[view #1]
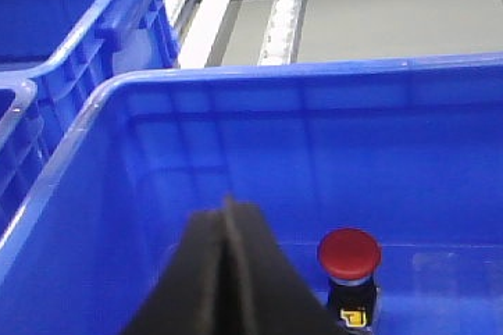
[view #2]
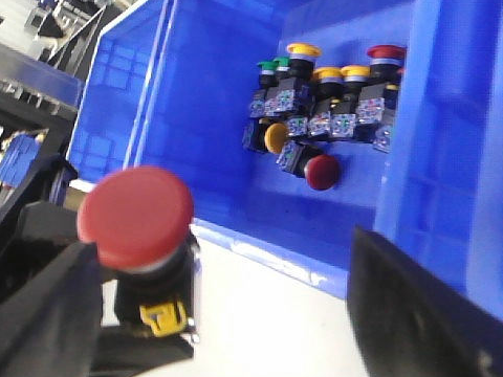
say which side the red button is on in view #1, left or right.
Right.
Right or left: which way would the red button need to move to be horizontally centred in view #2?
Right.
